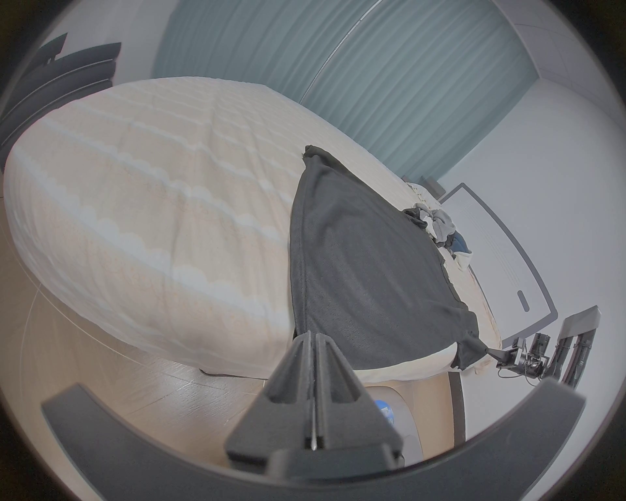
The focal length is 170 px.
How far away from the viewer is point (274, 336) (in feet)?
0.42

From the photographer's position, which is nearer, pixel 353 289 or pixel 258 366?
pixel 258 366

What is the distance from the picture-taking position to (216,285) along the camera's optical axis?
116 mm

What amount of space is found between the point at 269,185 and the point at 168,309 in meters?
0.18

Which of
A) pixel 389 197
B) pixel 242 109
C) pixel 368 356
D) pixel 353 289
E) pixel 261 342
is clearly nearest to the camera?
pixel 261 342

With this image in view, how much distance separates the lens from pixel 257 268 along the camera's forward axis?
14.2 centimetres

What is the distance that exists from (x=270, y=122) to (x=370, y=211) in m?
0.35

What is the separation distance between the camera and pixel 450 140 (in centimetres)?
127.7

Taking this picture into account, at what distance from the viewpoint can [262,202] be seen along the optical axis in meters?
0.19

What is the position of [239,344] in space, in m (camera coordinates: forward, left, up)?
(0.117, 0.058, -0.075)

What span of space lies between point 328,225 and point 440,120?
198.0 cm

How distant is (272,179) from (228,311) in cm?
18.5

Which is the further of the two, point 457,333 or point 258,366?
point 457,333

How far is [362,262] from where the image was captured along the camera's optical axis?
0.742 feet

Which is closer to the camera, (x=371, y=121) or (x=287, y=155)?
(x=287, y=155)

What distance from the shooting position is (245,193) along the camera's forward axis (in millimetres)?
182

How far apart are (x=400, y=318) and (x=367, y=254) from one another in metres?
0.10

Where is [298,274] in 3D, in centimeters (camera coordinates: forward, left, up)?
(15.7, 1.3, -2.2)

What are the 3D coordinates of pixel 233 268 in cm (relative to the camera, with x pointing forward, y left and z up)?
(12.9, 6.4, -1.4)

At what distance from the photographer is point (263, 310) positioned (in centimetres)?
12.9

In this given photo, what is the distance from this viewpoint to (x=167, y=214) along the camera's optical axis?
11.5 cm

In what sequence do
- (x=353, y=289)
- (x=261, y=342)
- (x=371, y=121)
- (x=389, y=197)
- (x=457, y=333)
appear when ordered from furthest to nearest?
1. (x=371, y=121)
2. (x=389, y=197)
3. (x=457, y=333)
4. (x=353, y=289)
5. (x=261, y=342)

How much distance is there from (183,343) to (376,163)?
3.911 feet
